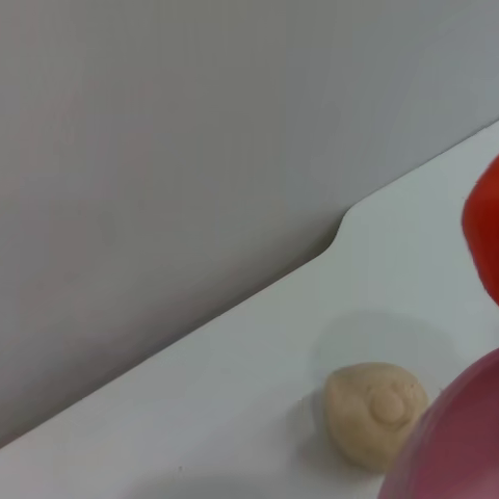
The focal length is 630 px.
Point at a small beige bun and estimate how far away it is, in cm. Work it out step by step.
Pixel: (374, 411)
Endpoints: (341, 452), (394, 365)
Size in pixels = sqrt((394 - 341)**2 + (452 - 365)**2) = 102 px
Physical size ~ 5.6 cm
Depth = focal length * physical size / size in pixels = 630 * 5.6 / 102 = 34.6 cm
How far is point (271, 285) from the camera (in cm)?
45.7
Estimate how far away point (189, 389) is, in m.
0.399
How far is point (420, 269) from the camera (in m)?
0.454
